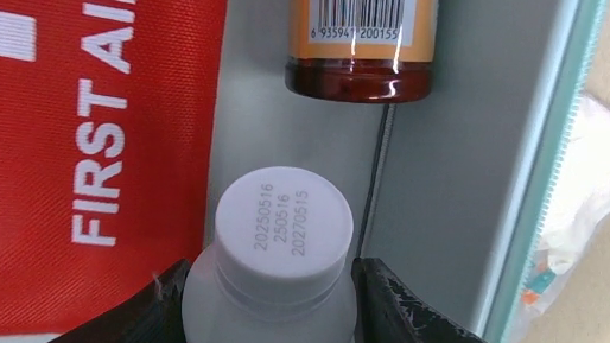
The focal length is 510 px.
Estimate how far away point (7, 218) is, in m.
0.146
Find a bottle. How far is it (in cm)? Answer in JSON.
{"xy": [269, 296], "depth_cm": 10.3}
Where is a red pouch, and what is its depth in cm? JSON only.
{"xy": [11, 14], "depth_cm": 12.8}
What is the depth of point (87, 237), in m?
0.153
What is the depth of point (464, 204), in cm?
14.5
